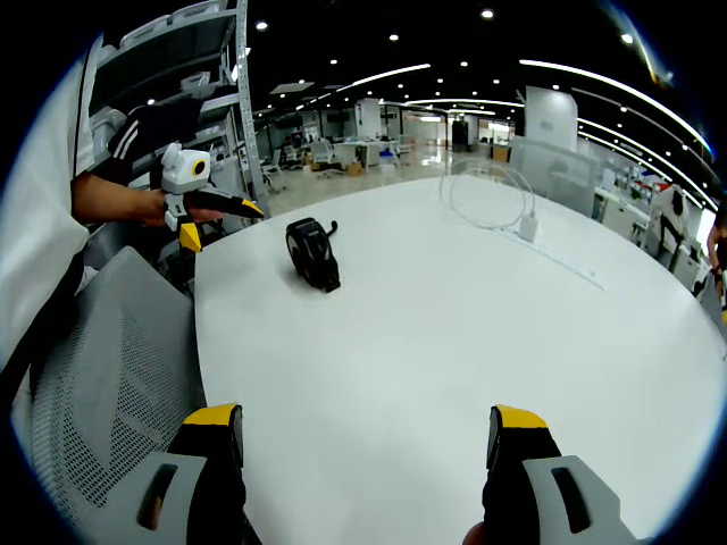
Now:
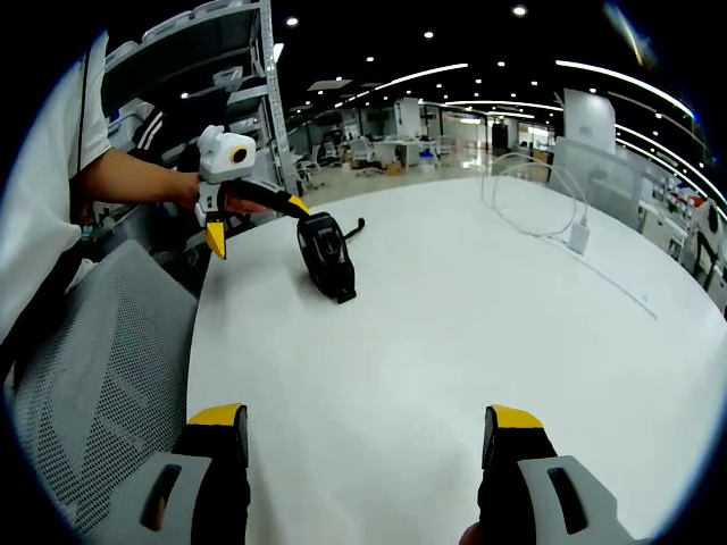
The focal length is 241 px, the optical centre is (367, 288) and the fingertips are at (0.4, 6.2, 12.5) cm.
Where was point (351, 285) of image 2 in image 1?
[336, 277]
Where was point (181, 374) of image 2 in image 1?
[189, 370]
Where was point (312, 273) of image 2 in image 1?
[301, 268]
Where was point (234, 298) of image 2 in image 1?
[229, 295]
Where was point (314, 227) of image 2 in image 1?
[303, 231]
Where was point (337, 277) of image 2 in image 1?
[324, 271]
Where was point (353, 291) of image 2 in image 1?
[338, 281]
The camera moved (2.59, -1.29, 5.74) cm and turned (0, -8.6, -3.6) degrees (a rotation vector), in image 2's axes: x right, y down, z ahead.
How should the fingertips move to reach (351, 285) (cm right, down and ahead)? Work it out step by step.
Match in image 1: (336, 277)
Lens distortion: small
With the camera's turn undone = (336, 277) rotated by (0, 8.6, 3.6) degrees = (373, 276)
Disparity in x = 373 − 351 = 22 px
Pixels from centre = 373 − 367 = 6 px
Depth = (focal length × move right − pixels from centre × move ahead) ÷ disparity = (241 × 2.59 − 6 × 5.74) ÷ 22 = (624.19 − 34.44) ÷ 22 = 589.75 ÷ 22 = 26.8 cm
Right of the camera = (x − centre x) × depth ÷ focal length = (351 − 367) × 26.8 ÷ 241 = -1.8 cm
Down from the camera = (y − centre y) × depth ÷ focal length = (285 − 288) × 26.8 ÷ 241 = -0.3 cm
Offset = (right, down, depth) − fingertips = (-1.8, -0.3, 26.8) − (0.4, 6.2, 12.5) = (-2.2, -6.5, 14.3) cm
Between the fingers? no
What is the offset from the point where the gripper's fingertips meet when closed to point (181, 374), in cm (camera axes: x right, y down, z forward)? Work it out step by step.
Match in image 1: (189, 370)
Lens distortion: too large to triangulate
Depth ≈ 21.7 cm
Right of the camera ≈ -22.9 cm
Down from the camera ≈ 10.5 cm
Offset = (right, down, depth) − fingertips = (-22.9, 10.5, 21.7) − (0.4, 6.2, 12.5) = (-23.3, 4.3, 9.2) cm
Between the fingers? no
